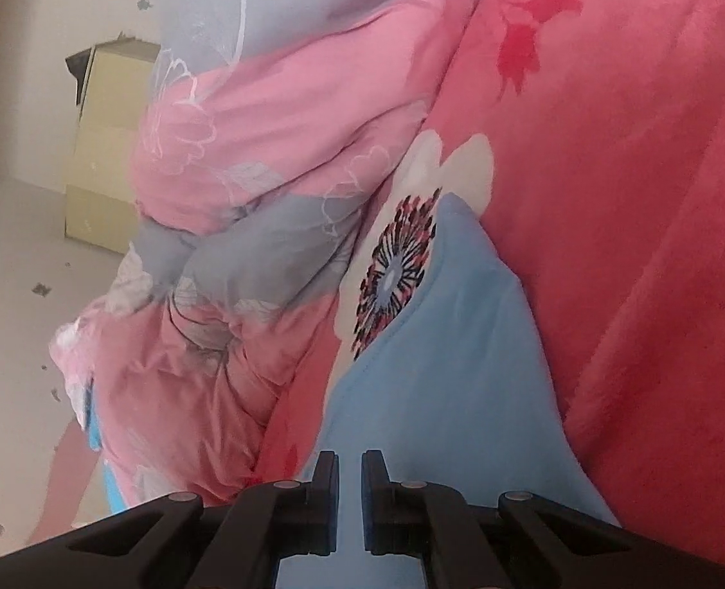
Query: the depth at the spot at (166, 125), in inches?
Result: 14.2 inches.
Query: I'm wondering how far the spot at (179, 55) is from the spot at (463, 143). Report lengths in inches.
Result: 9.1 inches.
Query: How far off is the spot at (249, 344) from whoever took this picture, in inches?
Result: 19.9 inches.
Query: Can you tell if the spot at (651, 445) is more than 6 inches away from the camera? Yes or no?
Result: No.
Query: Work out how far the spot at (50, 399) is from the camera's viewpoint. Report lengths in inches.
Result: 59.1 inches.
